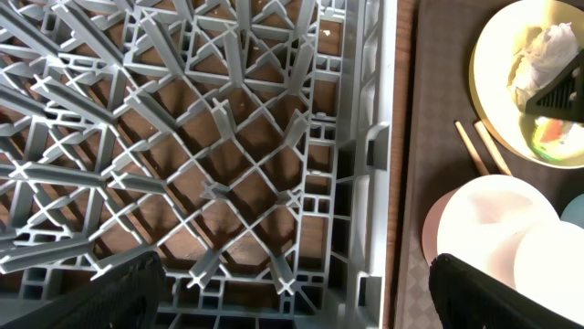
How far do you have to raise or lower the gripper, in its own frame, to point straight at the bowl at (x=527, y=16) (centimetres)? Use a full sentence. The up/down move of the end effector in its own frame that lines it up with the bowl at (x=527, y=16) is 7.6 cm up.
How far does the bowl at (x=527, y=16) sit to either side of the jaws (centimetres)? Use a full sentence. The side offset from the fingertips to the bowl at (x=527, y=16) works out to 25.5 cm to the right.
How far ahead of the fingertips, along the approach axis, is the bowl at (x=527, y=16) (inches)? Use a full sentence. The forward offset of the bowl at (x=527, y=16) from the gripper's fingertips along the tool axis is 11.4 in.
